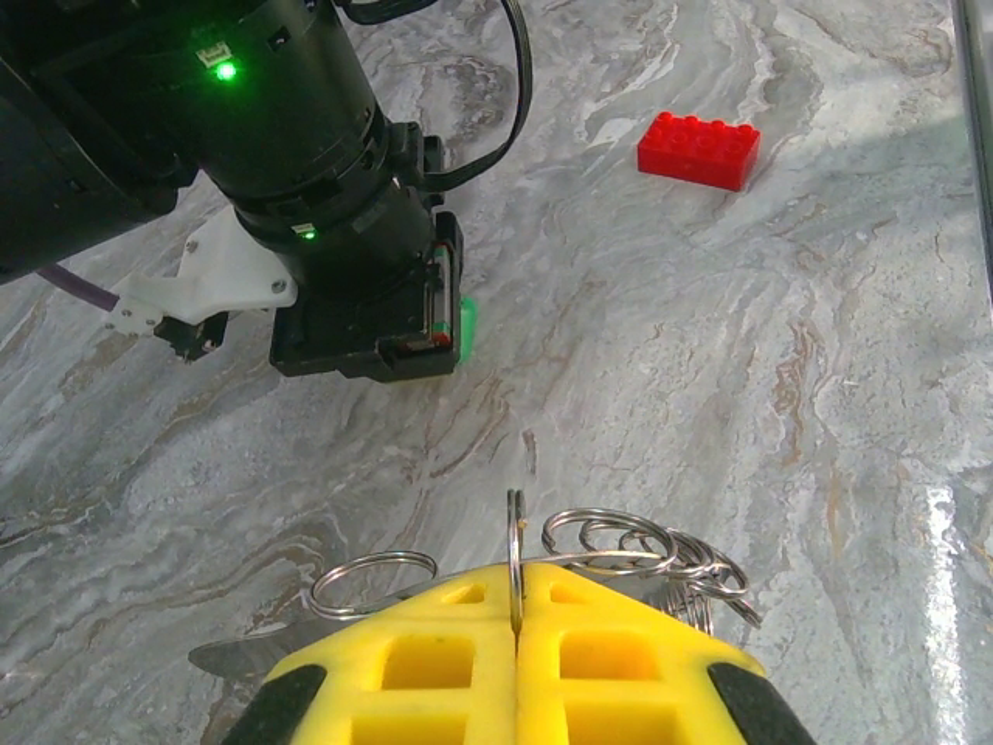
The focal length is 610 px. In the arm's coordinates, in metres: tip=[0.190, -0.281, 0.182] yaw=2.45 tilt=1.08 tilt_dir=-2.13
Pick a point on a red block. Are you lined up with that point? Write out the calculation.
Red block: pixel (711, 154)
Going straight down, the gripper lands at: (615, 720)
Error right in the picture ≈ 0.084 m
Error up in the picture ≈ 0.280 m
Picture right, in the arm's axes = (cos(yaw), sin(yaw)) = (cos(2.45), sin(2.45)) = (-0.770, 0.638)
Picture up, in the arm's axes = (-sin(yaw), cos(yaw)) = (-0.638, -0.770)
Move = error right × picture right + error up × picture up = 0.084 × (-0.770, 0.638) + 0.280 × (-0.638, -0.770) = (-0.243, -0.162) m
New position = tip + move = (0.190, -0.281) + (-0.243, -0.162) = (-0.053, -0.443) m
Distance to move = √((-0.243)² + (-0.162)²) = 0.292 m
Lined up (within 0.02 m)? 0.292 ≥ 0.02, so no
